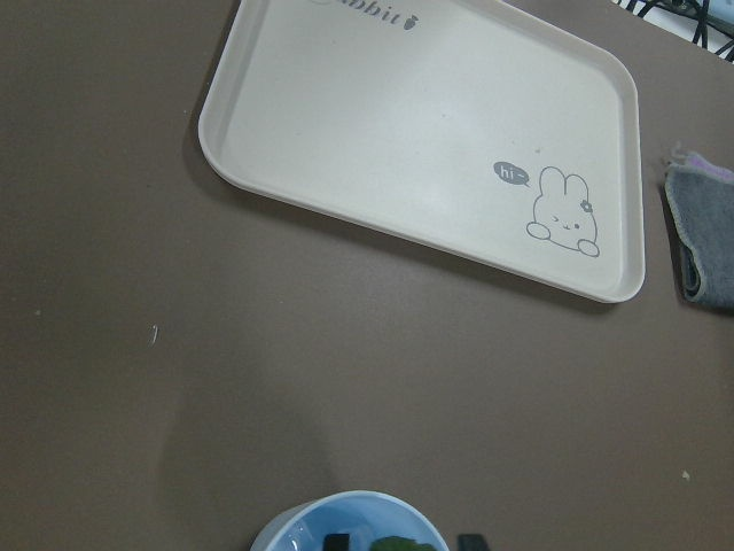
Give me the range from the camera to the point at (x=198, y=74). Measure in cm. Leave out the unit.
31.6
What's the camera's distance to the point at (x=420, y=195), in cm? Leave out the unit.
33.9
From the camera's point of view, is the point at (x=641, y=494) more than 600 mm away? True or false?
False
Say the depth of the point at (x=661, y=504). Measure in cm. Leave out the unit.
32.7
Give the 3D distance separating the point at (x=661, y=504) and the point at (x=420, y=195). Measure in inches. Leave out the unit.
9.5
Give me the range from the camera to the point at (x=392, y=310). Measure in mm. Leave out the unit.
308
